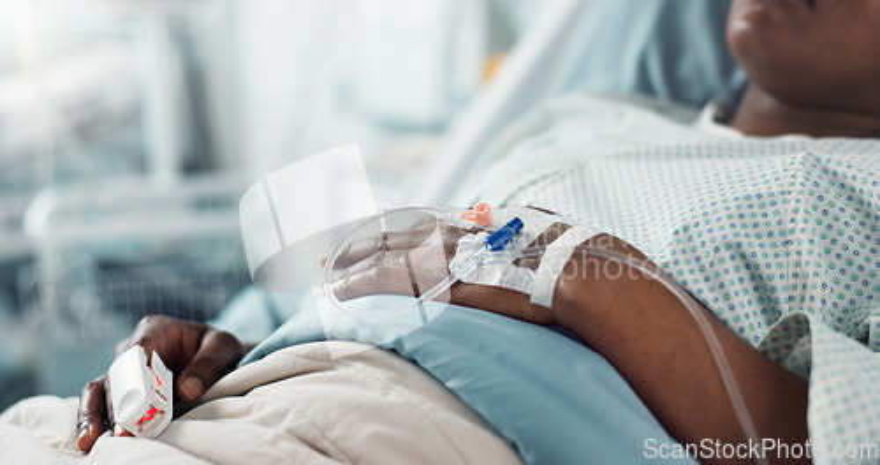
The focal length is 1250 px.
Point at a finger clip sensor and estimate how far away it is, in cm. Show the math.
Location: (141, 393)
Edges: (132, 347), (150, 437)
Apparent size = √((150 - 132)² + (437 - 347)²) = 92 px
Physical size ≈ 5.8 cm
Distance = focal length × physical size / apparent size = 1250 × 5.8 / 92 = 78.8 cm
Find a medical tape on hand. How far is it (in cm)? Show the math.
Location: (502, 259)
Edges: (462, 280), (555, 215)
Apparent size = √((555 - 462)² + (280 - 215)²) = 113 px
Physical size ≈ 7.6 cm
Distance = focal length × physical size / apparent size = 1250 × 7.6 / 113 = 84.1 cm
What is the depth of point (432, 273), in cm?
84.6
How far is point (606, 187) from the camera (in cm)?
102.9
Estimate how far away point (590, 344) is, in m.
0.833
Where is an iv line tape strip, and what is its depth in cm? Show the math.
Location: (557, 263)
Edges: (532, 302), (581, 226)
Apparent size = √((581 - 532)² + (302 - 226)²) = 90 px
Physical size ≈ 5.9 cm
Distance = focal length × physical size / apparent size = 1250 × 5.9 / 90 = 81.9 cm
